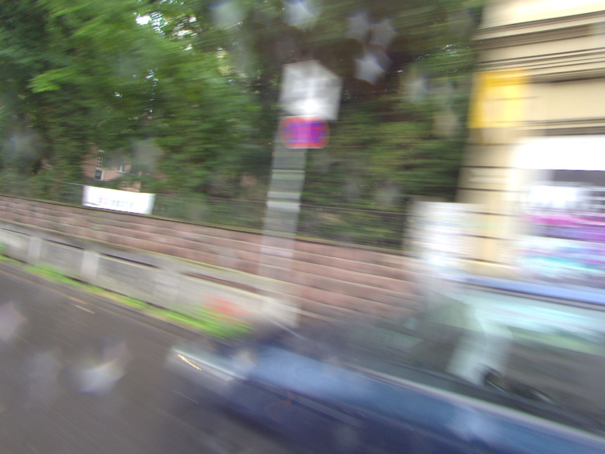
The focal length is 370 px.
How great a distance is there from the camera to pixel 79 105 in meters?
12.0

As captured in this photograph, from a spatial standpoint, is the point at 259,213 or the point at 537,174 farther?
the point at 259,213

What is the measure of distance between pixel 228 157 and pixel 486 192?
604 cm

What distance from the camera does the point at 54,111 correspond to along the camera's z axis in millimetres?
11952

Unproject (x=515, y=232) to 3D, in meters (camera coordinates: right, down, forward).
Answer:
(3.01, 0.07, 5.12)

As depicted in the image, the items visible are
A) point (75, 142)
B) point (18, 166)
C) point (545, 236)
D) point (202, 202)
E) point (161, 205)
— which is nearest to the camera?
point (545, 236)

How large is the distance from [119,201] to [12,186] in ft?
24.6

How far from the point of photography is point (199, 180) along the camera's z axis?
9268 millimetres

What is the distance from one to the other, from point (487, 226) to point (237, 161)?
19.3 ft

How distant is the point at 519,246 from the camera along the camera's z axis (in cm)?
505

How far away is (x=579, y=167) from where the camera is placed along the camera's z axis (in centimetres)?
480

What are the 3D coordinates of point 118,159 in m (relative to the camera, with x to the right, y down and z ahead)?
(-5.40, -1.90, 11.33)

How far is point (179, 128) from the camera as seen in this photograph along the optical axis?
10.1m

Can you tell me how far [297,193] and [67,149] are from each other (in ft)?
29.4

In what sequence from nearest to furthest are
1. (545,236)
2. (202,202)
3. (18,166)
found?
1. (545,236)
2. (202,202)
3. (18,166)

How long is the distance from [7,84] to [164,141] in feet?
24.6

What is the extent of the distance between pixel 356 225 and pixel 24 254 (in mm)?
7135

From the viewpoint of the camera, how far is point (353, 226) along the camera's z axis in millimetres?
6744

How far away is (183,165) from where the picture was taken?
9908 mm

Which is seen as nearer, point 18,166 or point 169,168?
point 169,168

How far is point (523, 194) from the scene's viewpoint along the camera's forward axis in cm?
512

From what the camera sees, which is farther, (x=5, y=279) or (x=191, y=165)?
(x=191, y=165)

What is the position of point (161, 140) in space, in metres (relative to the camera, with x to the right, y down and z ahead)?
(-3.77, -2.22, 10.29)
